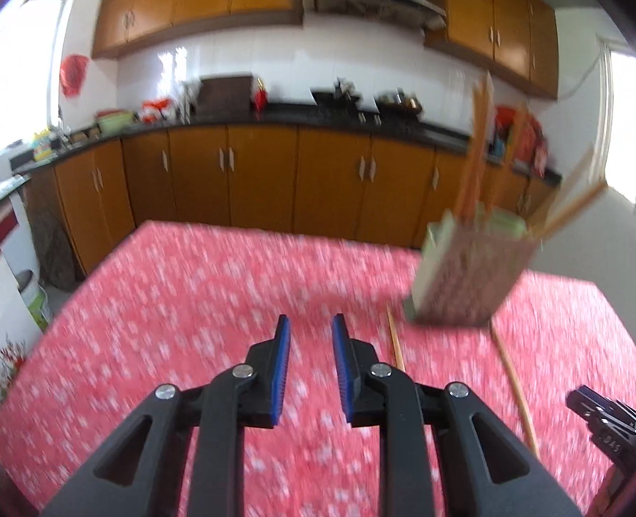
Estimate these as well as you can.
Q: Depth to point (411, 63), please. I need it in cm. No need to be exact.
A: Approx. 135 cm
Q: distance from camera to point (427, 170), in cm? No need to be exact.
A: Approx. 127 cm
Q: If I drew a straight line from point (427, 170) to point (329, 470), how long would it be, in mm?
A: Approx. 1431 mm
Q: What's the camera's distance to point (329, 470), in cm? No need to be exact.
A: Approx. 15 cm
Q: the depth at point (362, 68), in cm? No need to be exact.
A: Approx. 140 cm
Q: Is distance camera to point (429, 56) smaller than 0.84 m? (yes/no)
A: No
